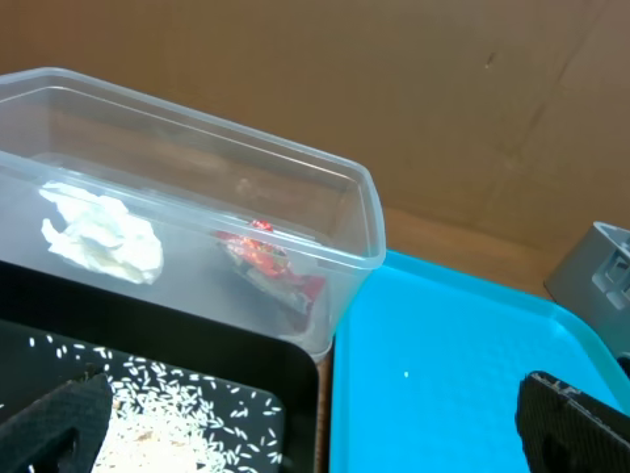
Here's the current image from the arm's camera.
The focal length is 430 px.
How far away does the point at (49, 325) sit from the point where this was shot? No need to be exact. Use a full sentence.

Looking through the camera, the point at (49, 325) is about 0.27 metres away.

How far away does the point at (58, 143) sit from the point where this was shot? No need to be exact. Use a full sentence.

Looking through the camera, the point at (58, 143) is about 0.41 metres away.

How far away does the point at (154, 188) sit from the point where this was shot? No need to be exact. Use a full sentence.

Looking through the camera, the point at (154, 188) is about 0.44 metres away.

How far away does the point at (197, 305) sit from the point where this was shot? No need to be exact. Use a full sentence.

Looking through the camera, the point at (197, 305) is about 0.30 metres away.

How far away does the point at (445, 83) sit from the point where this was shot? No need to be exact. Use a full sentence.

Looking through the camera, the point at (445, 83) is about 0.55 metres away.

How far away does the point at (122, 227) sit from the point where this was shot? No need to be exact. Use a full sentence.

Looking through the camera, the point at (122, 227) is about 0.27 metres away.

